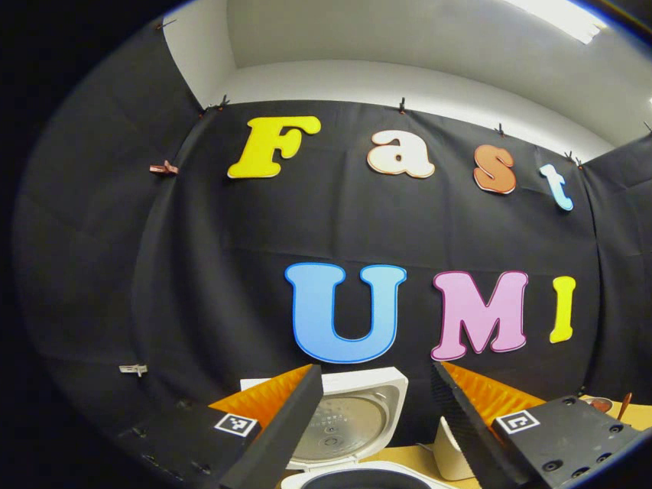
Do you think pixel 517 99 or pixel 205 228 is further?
pixel 517 99

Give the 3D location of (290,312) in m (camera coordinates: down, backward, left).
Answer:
(0.199, -0.615, 0.099)

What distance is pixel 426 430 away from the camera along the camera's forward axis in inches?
19.04

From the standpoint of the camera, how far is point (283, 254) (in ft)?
2.18

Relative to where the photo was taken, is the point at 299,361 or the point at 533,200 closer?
the point at 299,361

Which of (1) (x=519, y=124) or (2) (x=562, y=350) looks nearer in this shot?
(2) (x=562, y=350)

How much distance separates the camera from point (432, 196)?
2.336 ft

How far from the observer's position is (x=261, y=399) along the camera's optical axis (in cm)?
9.5

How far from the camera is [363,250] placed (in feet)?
2.17

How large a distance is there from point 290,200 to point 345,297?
357mm

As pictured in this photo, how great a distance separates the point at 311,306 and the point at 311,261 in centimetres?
13.4

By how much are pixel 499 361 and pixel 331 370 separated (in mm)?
521

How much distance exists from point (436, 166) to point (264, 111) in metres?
0.73

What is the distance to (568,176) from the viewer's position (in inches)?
27.61

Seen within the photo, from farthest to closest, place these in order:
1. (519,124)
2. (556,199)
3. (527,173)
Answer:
(519,124)
(527,173)
(556,199)

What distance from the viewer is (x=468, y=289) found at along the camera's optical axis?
611 millimetres

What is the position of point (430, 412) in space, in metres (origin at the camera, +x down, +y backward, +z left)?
(0.566, -0.506, -0.279)

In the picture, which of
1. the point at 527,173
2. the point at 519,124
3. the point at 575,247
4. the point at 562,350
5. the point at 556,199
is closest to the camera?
the point at 562,350

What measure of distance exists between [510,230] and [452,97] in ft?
2.81

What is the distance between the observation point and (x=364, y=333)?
593 mm

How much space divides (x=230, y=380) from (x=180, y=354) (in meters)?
0.18

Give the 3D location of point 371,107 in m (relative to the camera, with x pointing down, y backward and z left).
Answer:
(-0.653, -0.861, -0.159)

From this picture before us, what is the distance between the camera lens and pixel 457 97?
921 mm
